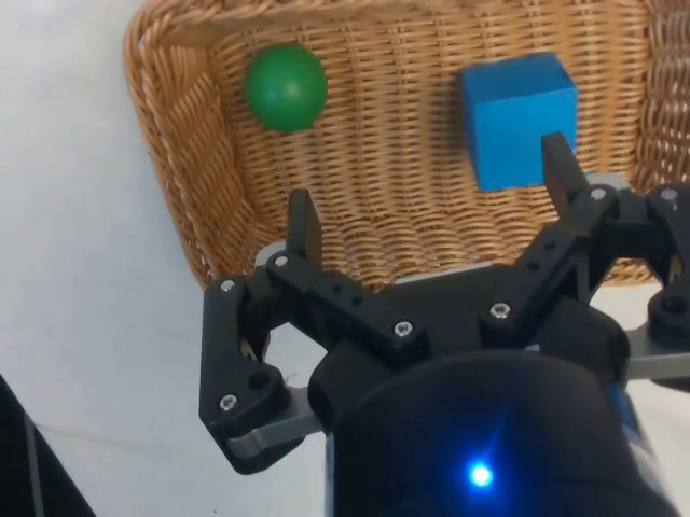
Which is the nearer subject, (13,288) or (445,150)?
(445,150)

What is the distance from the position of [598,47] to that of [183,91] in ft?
0.726

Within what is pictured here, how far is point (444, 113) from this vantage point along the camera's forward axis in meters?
0.377

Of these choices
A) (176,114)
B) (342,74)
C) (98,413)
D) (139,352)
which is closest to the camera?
(176,114)

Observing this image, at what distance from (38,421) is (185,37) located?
398 millimetres

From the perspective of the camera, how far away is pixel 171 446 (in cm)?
59.5

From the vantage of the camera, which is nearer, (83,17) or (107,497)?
(83,17)

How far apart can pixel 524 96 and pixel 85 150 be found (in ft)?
0.854

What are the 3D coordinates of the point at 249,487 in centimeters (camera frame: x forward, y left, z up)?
(63.6, 9.5, -21.0)

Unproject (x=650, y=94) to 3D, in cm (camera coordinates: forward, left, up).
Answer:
(36.8, -16.9, 9.8)

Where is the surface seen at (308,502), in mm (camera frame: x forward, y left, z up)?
(653, 38, -231)

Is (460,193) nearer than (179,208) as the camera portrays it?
No

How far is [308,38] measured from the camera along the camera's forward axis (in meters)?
0.352

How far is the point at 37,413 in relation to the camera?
563 millimetres

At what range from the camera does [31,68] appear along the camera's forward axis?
0.372m

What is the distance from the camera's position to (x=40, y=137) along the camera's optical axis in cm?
39.9

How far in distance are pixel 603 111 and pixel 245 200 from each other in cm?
21.8

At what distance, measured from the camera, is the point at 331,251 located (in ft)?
1.369

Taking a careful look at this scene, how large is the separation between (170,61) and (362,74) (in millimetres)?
103

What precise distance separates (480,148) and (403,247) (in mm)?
97

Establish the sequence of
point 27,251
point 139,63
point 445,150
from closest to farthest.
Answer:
1. point 139,63
2. point 445,150
3. point 27,251

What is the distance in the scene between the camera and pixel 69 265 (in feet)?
1.516

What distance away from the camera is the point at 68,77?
1.231 feet
